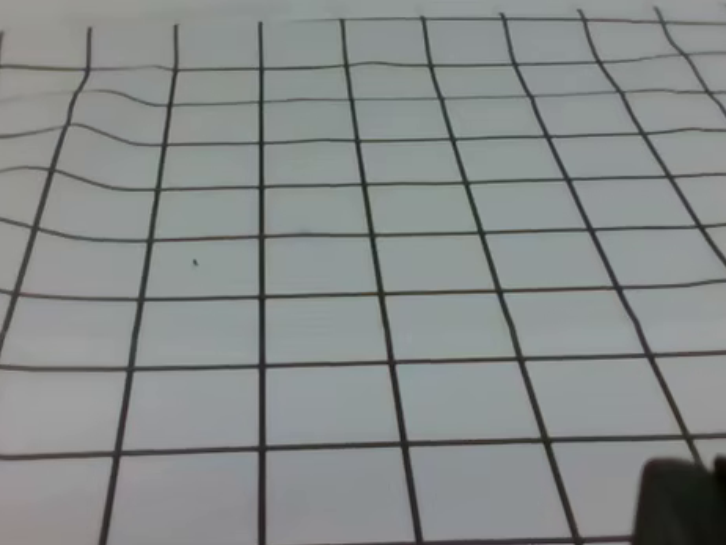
- What's the z-distance of the spot at pixel x=264, y=497 from the camera (mm)? No need to be exact.
= 300
- I need to know which of the spot at pixel x=599, y=269 and the spot at pixel x=626, y=63 is farther from the camera.
= spot at pixel x=626, y=63
- Could you work out the distance between the spot at pixel x=264, y=497 and the spot at pixel x=550, y=478 (mm)? No need to be exact.
= 94
- From this vantage point, how far off is the spot at pixel x=5, y=129 (mm)? No need to be exact.
= 454
